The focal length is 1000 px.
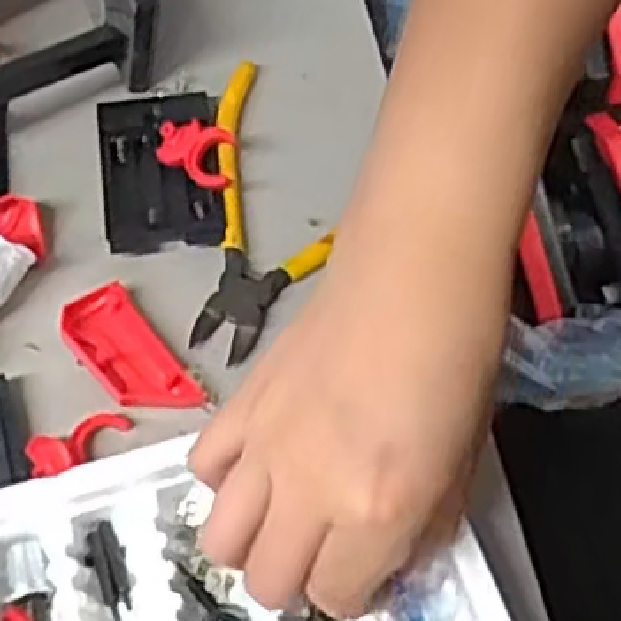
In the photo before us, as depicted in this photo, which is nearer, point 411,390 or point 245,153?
point 411,390

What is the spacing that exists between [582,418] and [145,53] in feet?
0.962

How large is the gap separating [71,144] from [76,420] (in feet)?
0.439

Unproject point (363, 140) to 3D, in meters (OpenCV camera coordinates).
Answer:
(0.026, -0.083, 0.493)

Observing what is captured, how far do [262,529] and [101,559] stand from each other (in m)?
0.091

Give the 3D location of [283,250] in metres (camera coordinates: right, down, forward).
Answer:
(-0.012, -0.028, 0.458)

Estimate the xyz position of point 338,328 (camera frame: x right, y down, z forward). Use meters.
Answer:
(0.008, 0.005, 0.321)

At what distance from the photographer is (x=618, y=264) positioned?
0.696 metres

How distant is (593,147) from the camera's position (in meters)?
0.685

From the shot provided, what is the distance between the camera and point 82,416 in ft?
1.388

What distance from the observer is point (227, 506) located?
0.329 metres

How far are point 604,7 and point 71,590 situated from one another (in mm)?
269

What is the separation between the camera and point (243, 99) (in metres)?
0.486

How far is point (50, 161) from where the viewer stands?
0.468 metres

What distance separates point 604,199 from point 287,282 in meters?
0.329

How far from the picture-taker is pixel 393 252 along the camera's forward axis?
1.052 ft

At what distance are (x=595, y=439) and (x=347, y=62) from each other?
0.227m

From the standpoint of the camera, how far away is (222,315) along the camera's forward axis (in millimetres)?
440

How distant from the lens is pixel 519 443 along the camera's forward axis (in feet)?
1.770
